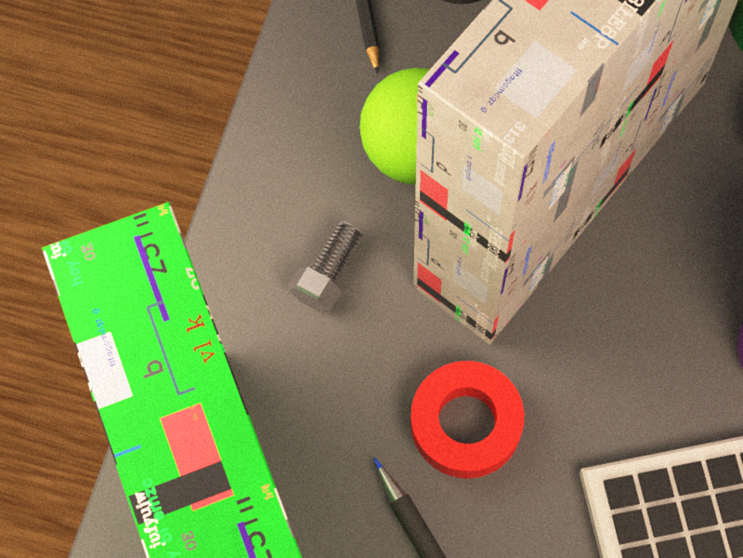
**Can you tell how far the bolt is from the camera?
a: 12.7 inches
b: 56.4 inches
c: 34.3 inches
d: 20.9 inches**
c

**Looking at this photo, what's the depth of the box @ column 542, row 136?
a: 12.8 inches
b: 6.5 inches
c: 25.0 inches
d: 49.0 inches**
c

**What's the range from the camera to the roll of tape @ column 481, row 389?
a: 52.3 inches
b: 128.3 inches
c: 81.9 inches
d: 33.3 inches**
d

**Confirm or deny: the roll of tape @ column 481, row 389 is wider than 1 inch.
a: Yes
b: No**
a

